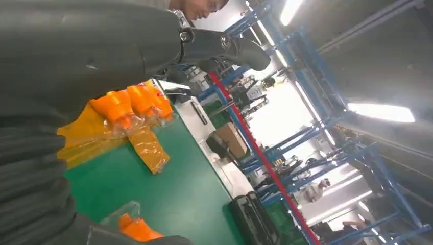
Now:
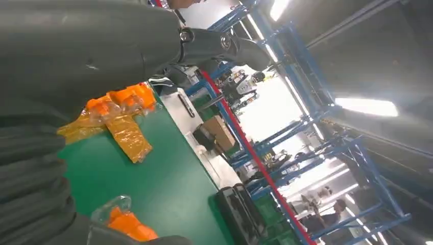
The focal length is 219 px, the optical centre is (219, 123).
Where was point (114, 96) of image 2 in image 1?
[135, 108]
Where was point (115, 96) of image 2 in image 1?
[136, 108]
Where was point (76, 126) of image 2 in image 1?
[101, 139]
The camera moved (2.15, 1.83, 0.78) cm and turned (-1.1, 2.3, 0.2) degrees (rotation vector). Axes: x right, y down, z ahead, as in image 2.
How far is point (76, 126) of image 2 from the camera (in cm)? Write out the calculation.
In image 1: (101, 139)
Lens distortion: small
With the camera's turn undone = (101, 139) rotated by (1.1, -2.3, -0.2) degrees = (90, 136)
Disparity in x = 90 - 76 = 14 px
Pixels from centre = 90 - 219 = -129 px
Depth = (focal length · move right - pixels from centre · move ahead) / disparity = (219 · 2.15 - (-129) · 0.78) / 14 = (470.85 - (-100.62)) / 14 = 571.47 / 14 = 40.8 cm
